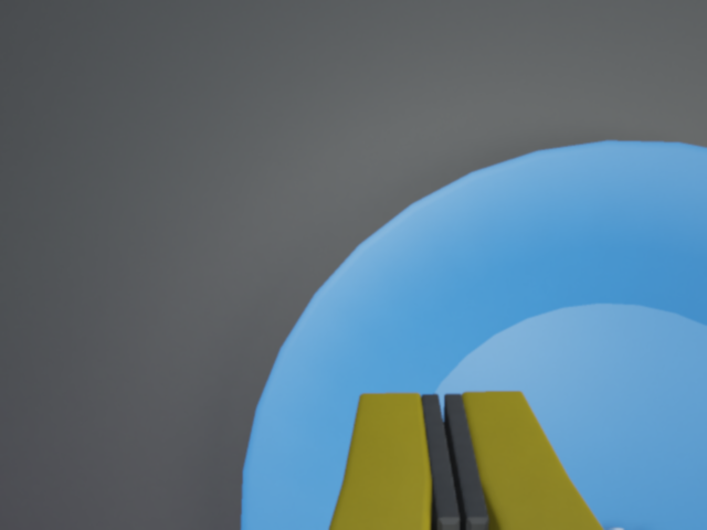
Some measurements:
**Question:** What's the straight distance from the spot at x=651, y=360 over to the plate at x=525, y=311? No need to be exact. Spell it out.
**Answer:** Forty-six millimetres

**Question:** For this image, determine the depth of the plate at x=525, y=311. No need to be exact. Spell it out.
**Answer:** Two hundred forty-four millimetres

**Question:** Depth reading at the spot at x=524, y=169? No need to be exact. Spell it out.
**Answer:** Two hundred twenty-six millimetres

**Question:** From the camera, how far is the spot at x=251, y=330? No need to be exact. Spell it out.
**Answer:** Two hundred fifty-nine millimetres

**Question:** Estimate how far from the lens the spot at x=156, y=265 is. No need to be exact. Spell it out.
**Answer:** Two hundred sixty-two millimetres

**Question:** Estimate the distance between the camera and the spot at x=651, y=360. No need to be exact. Spell it out.
**Answer:** Two hundred forty millimetres

